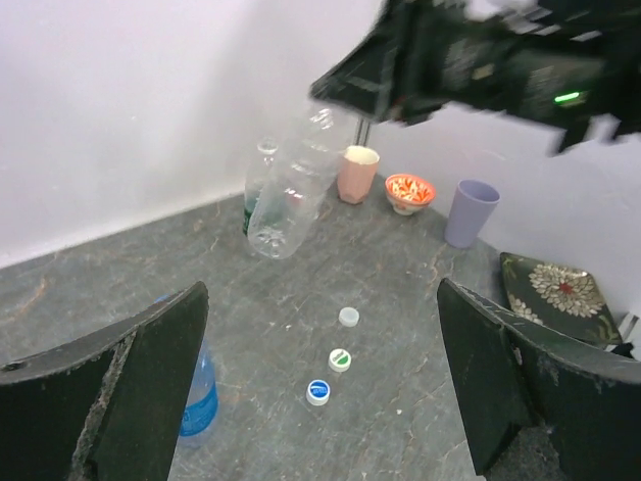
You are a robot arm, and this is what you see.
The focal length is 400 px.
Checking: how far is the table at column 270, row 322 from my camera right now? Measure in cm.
62.5 cm

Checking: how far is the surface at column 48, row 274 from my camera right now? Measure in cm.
63.8 cm

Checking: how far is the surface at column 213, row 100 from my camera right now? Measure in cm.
76.0 cm

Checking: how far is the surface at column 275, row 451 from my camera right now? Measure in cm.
47.6 cm

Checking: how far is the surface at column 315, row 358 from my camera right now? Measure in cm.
58.3 cm

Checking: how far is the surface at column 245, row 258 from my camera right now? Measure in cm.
72.8 cm

